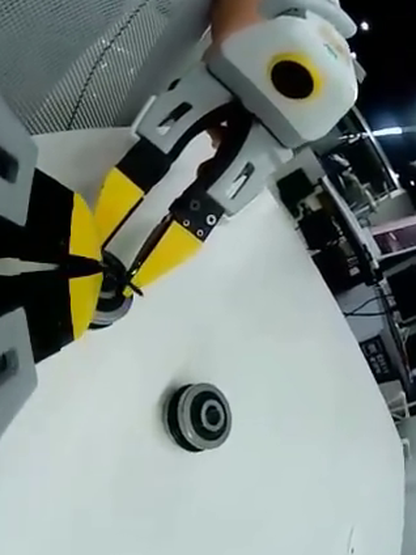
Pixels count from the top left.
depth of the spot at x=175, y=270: 0.213 meters
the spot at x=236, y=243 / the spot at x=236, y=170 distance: 0.167 meters
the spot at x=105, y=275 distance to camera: 0.134 meters
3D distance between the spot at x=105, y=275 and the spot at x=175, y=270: 0.084 meters
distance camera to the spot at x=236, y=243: 0.310 meters
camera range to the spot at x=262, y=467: 0.183 meters
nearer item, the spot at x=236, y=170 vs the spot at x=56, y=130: the spot at x=236, y=170
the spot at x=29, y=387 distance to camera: 0.056 meters
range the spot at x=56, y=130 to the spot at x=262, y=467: 0.324 meters
